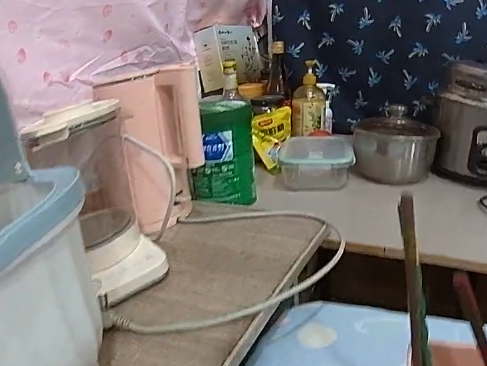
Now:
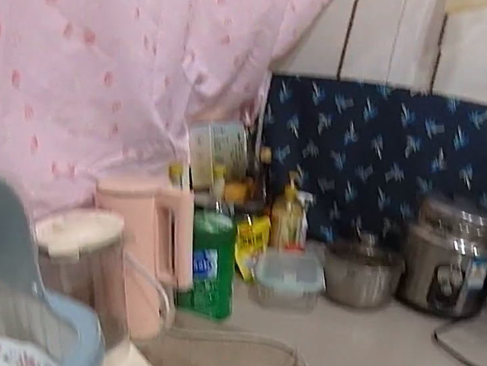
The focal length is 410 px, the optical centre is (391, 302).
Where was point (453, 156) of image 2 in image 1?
[477, 26]
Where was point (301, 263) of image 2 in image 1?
[327, 144]
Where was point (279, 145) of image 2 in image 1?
[292, 42]
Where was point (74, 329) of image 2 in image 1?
[51, 186]
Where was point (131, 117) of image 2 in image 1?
[125, 20]
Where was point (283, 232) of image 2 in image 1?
[306, 121]
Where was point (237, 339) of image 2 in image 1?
[260, 216]
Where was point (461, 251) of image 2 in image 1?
out of view
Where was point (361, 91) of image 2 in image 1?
out of view
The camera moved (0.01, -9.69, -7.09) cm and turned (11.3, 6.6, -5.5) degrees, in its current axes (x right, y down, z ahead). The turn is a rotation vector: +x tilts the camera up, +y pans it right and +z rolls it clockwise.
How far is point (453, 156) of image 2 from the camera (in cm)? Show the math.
Match in image 1: (477, 26)
Lens distortion: too large to triangulate
Depth ≈ 107.3 cm
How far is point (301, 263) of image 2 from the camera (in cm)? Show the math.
Match in image 1: (327, 144)
Lens distortion: too large to triangulate
Depth ≈ 91.2 cm
